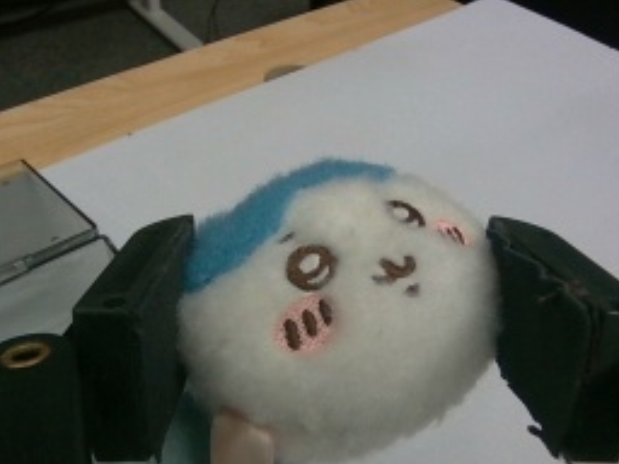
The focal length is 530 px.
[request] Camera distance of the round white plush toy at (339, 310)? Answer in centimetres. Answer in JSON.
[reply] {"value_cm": 7.1}
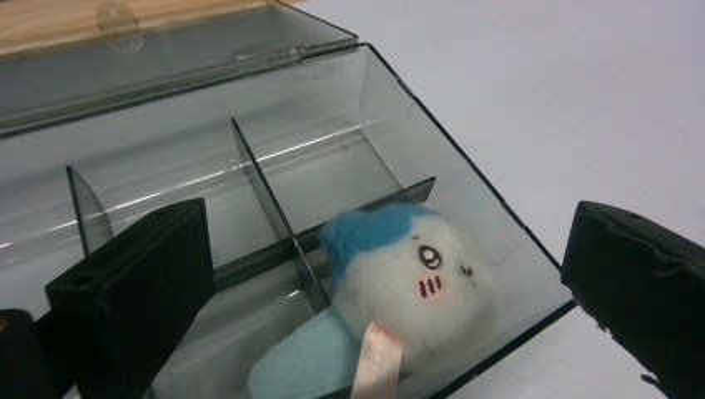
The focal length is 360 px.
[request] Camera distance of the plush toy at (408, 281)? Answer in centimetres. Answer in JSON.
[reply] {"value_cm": 9.7}
